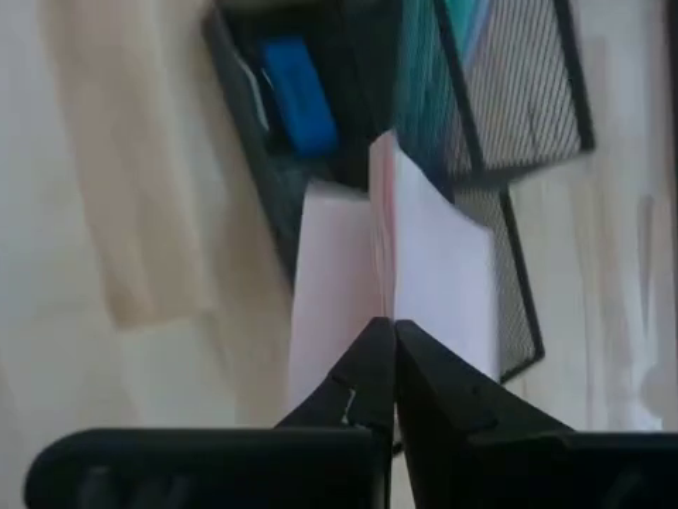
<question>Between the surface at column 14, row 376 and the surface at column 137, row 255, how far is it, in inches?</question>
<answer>Roughly 3 inches.</answer>
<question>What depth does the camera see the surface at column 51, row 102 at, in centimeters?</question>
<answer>About 19 centimeters from the camera.</answer>
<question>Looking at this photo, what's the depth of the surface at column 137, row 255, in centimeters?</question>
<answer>About 20 centimeters from the camera.</answer>
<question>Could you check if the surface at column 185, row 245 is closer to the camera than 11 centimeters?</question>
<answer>no</answer>
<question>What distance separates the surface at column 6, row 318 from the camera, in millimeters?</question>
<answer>Roughly 185 millimeters from the viewpoint.</answer>
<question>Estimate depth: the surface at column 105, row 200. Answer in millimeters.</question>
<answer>About 196 millimeters from the camera.</answer>
